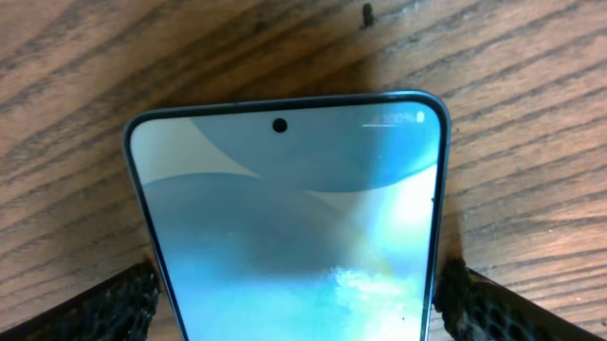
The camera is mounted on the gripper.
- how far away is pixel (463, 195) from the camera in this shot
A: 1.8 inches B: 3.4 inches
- B
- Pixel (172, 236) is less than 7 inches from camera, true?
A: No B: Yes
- B
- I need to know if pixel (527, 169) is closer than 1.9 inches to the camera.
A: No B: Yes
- A
